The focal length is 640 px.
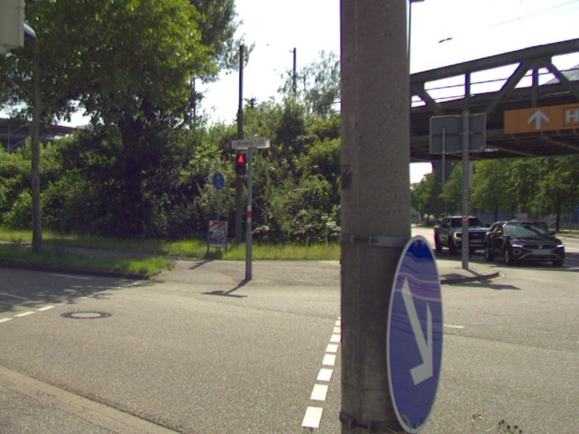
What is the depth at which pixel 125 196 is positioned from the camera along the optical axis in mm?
31554

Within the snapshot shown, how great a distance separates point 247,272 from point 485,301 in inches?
265

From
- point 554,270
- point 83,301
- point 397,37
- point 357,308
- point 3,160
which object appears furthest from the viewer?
point 3,160

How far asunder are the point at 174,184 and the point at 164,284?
52.7ft

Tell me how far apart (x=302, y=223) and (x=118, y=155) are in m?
11.2

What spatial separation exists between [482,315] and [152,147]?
24.3 meters

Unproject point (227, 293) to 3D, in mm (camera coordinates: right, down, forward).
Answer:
(-1370, 1606, 13801)

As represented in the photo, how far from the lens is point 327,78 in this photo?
70403 millimetres

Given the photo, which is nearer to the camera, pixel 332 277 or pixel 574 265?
pixel 332 277

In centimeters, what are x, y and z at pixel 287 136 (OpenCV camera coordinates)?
(-17, -407, 3333)

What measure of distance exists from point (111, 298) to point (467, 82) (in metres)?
24.3

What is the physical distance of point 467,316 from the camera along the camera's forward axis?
11356 millimetres

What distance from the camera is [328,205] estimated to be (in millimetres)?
28024

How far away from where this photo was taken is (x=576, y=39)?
2876 centimetres

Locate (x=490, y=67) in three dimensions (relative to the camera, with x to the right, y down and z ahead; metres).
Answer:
(8.91, -6.66, 30.83)

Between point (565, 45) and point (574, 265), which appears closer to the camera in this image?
point (574, 265)

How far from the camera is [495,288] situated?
16342mm

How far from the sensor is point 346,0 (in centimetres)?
208

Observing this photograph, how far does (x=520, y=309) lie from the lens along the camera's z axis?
1266 cm

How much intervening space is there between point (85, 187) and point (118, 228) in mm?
5640

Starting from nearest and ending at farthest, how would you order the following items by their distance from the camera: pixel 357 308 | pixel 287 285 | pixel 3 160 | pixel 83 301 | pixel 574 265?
pixel 83 301 < pixel 357 308 < pixel 287 285 < pixel 574 265 < pixel 3 160

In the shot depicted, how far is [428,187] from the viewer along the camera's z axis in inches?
79.8

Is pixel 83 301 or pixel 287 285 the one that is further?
pixel 287 285
